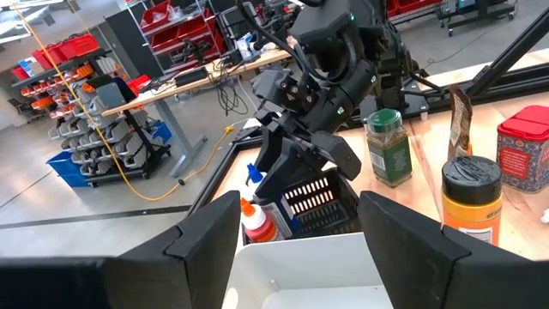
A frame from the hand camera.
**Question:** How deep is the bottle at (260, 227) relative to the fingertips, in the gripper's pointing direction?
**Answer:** Approx. 18.2 centimeters.

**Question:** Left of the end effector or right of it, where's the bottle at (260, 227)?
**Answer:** Left for the bottle at (260, 227).

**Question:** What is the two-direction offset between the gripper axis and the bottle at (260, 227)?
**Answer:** It's 3.0 centimeters left and 13.5 centimeters down.

